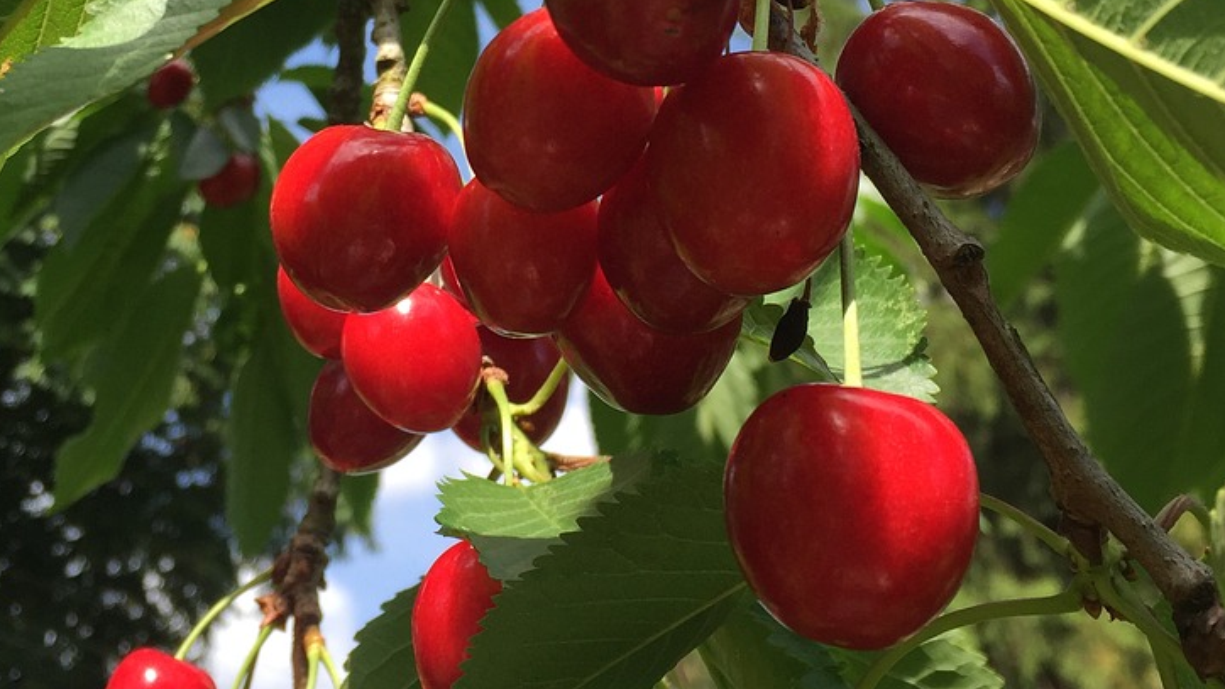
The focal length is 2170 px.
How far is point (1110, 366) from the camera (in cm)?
56.9
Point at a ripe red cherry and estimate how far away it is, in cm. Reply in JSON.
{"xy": [851, 512], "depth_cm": 19.3}
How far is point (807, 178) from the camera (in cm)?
19.1
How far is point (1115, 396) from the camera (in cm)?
56.5
